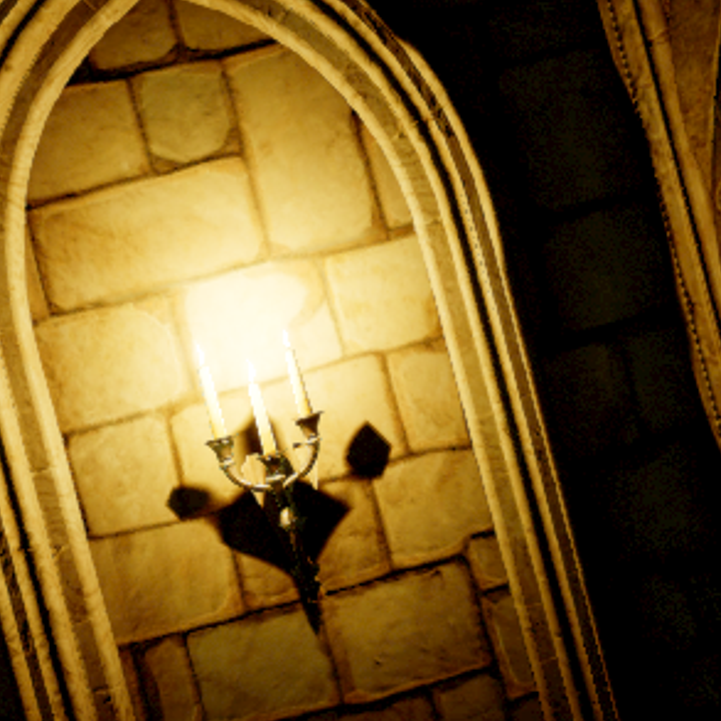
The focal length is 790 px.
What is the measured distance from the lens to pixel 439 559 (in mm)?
3096

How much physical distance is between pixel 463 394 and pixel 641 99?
1267mm

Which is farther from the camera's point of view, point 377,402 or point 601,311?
point 377,402

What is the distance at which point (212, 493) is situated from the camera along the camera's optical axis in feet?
10.2

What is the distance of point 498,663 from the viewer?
10.0ft

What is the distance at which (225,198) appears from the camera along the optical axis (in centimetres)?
317

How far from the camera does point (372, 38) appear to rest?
9.82 ft

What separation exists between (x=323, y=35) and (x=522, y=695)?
8.86ft

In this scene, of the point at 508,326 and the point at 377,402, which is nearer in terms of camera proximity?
the point at 508,326

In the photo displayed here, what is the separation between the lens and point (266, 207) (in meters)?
3.17

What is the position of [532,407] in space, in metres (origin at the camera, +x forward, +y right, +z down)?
(2.88, 0.64, 0.18)

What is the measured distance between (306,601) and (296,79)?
2.07 meters

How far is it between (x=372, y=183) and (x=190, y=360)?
3.31 feet

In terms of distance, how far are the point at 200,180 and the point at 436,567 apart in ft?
5.90

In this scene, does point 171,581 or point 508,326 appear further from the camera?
point 171,581

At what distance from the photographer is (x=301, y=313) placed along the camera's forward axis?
315 cm

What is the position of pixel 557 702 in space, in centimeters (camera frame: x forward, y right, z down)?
(296, 76, 133)

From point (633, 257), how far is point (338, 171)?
1.19 m

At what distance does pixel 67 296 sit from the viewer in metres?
3.17

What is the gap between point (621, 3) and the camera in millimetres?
2924

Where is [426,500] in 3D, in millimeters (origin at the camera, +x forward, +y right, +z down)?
(3102, 264, 563)
